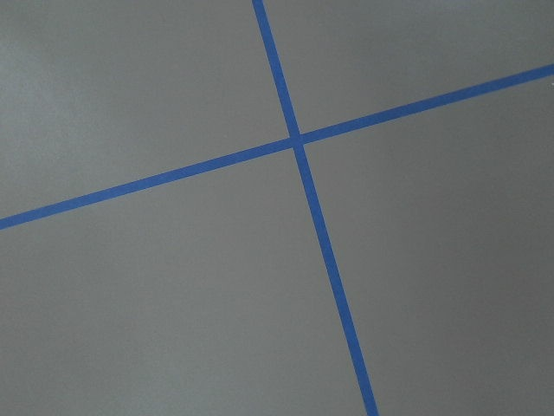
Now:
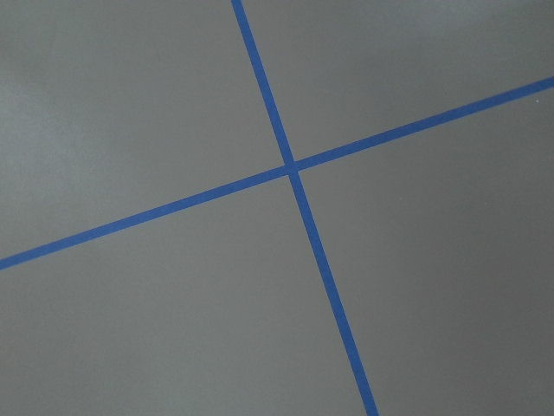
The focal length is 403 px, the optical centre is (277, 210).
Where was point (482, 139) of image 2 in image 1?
[492, 121]
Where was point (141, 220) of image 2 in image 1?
[140, 187]
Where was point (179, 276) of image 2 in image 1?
[177, 246]
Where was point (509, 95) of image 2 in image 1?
[522, 77]
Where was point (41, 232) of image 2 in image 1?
[36, 195]
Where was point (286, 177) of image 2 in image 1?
[291, 150]
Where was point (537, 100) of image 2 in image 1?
[550, 84]
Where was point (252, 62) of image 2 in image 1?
[260, 29]
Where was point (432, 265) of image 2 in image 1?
[433, 246]
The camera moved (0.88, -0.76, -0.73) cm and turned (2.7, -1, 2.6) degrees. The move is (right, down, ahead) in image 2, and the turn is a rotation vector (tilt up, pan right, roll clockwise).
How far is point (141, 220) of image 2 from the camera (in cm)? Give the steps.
Same point in image 1: (140, 187)
Lens distortion: small
With the camera's turn undone = (140, 187) rotated by (-2.7, 1, -2.6) degrees = (147, 212)
Shift in y = 212 - 220 = -8 px, too small to triangulate
Depth by eye ≈ 40.2 cm
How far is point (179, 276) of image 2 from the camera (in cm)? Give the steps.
Same point in image 1: (177, 246)
Lens distortion: small
With the camera's turn undone = (177, 246) rotated by (-2.7, 1, -2.6) degrees = (186, 269)
Shift in x = 186 - 179 = 7 px, too small to triangulate
Depth by eye ≈ 39.4 cm
